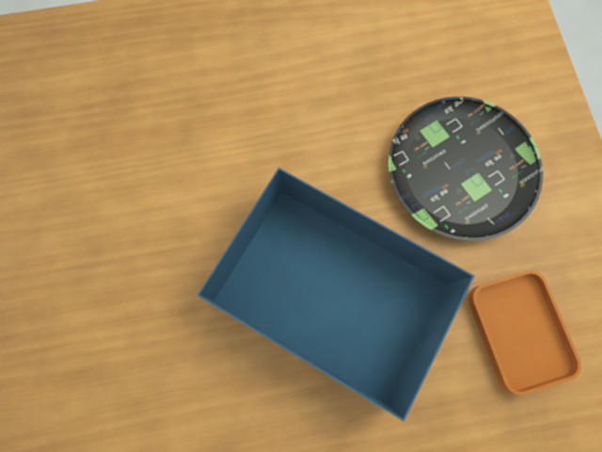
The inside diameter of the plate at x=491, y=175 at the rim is 153 mm.
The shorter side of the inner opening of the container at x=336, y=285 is 130 mm.
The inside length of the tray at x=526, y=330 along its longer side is 98 mm.
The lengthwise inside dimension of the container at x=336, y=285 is 192 mm.
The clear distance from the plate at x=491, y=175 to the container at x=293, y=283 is 36 mm.
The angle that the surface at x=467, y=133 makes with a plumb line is 90 degrees.
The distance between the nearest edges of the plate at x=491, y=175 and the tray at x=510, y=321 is 39 mm.
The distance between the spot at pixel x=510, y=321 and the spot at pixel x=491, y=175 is 150 mm.
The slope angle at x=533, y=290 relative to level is 1 degree.
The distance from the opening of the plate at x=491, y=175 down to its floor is 12 mm.
